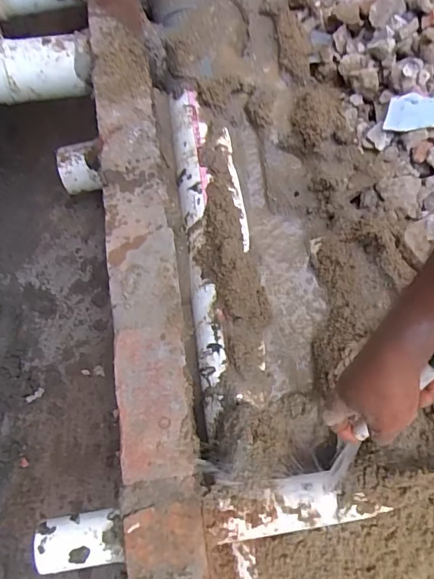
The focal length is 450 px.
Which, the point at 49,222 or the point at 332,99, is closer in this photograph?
the point at 332,99

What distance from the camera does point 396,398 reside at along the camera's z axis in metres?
0.393

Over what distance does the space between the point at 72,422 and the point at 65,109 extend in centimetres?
77.8

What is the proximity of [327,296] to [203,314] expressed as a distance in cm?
19.7

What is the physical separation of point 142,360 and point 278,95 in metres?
0.548

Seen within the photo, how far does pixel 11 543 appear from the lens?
916 mm

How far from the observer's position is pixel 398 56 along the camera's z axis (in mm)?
750

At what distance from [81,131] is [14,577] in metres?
1.023

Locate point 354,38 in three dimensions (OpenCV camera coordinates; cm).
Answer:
(25.0, -45.7, 80.7)

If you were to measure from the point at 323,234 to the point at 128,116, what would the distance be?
1.223 feet

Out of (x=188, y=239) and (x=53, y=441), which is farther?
(x=53, y=441)

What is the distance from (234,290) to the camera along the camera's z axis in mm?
673

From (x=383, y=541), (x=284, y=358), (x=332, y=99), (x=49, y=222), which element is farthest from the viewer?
(x=49, y=222)

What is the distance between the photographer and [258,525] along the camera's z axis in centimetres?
57.0

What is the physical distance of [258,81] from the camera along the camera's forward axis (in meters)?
0.824

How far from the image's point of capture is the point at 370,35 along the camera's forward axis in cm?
78.3

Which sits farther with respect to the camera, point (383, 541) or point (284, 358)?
point (284, 358)

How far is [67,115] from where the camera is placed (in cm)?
114.6

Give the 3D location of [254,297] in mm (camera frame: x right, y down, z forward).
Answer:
(54, 11, 676)

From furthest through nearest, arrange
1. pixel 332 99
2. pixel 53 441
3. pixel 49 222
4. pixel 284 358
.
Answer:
pixel 49 222, pixel 53 441, pixel 332 99, pixel 284 358

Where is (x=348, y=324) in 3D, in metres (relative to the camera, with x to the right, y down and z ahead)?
(0.196, 0.051, 0.693)

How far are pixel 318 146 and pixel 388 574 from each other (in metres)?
0.617

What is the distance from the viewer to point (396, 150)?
0.735 metres
